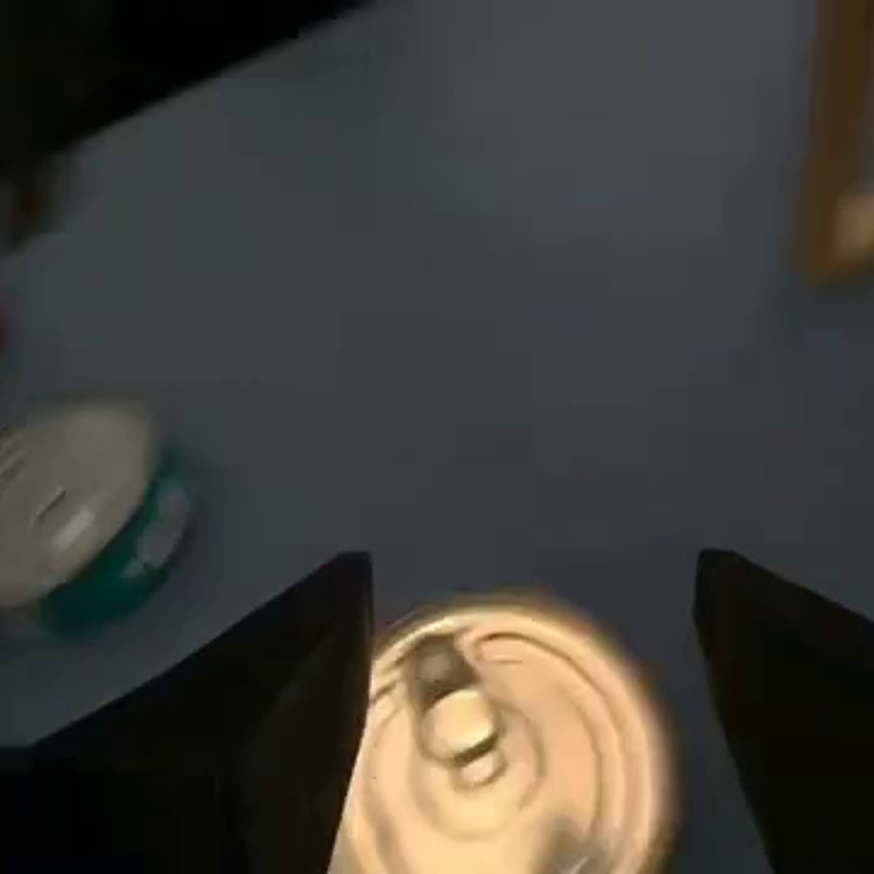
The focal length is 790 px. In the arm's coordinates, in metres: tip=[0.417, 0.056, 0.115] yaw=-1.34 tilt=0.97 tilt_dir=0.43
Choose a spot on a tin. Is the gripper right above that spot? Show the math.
Tin: at (491, 744)
Going straight down, the gripper lands at: (609, 722)
Error right in the image ≈ -0.027 m
Error up in the image ≈ -0.004 m
Image right, in the arm's axes = (cos(yaw), sin(yaw)) = (cos(-1.34), sin(-1.34)) = (0.229, -0.973)
Image up, in the arm's axes = (-sin(yaw), cos(yaw)) = (0.973, 0.229)
Move = error right · image right + error up · image up = -0.027 · (0.229, -0.973) + (-0.004) · (0.973, 0.229) = (-0.010, 0.025) m
New position = tip + move = (0.417, 0.056) + (-0.010, 0.025) = (0.407, 0.081) m
Distance to move = √((-0.010)² + 0.025²) = 0.027 m
Lined up (within 0.02 m)? 0.027 ≥ 0.02, so no
